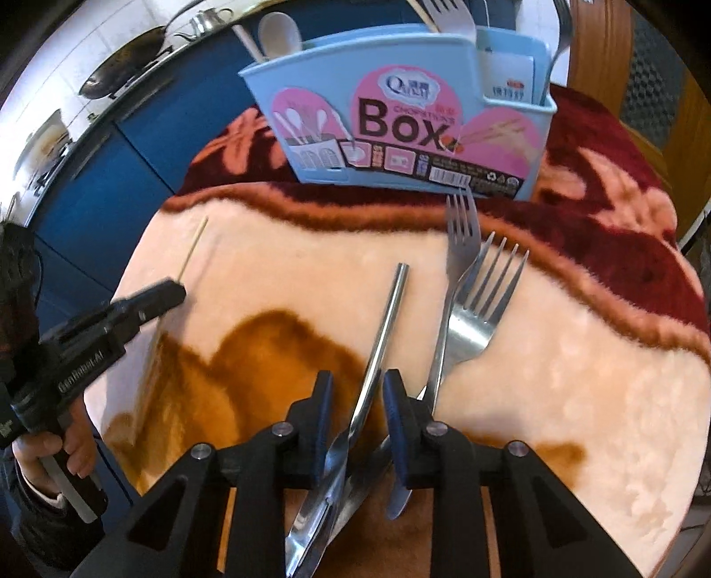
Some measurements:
1. What's the depth to the shiny metal handle seen at (382, 338) (centimetres)? Round it. Reply in plain English.
The range from the camera to the shiny metal handle seen at (382, 338) is 13 centimetres.
2. Hey, which is nearer the camera, pixel (288, 391) or the knife blade seen at (311, 525)? Reply in plain English.
From the camera's viewpoint, the closer of pixel (288, 391) and the knife blade seen at (311, 525) is the knife blade seen at (311, 525).
3. How far is the knife blade seen at (311, 525) from pixel (392, 367) (centimetres)? Round it. Reply in plain English.
Between the knife blade seen at (311, 525) and pixel (392, 367), the distance is 8 centimetres.
4. For this image, determine the depth of pixel (529, 332). (in centimetres) Round it. Reply in plain English.
From where the picture was taken, pixel (529, 332) is about 11 centimetres away.
5. Is it pixel (329, 199) or pixel (429, 250) that's closer to the camera? Reply in plain English.
Between pixel (329, 199) and pixel (429, 250), the one closer to the camera is pixel (429, 250).
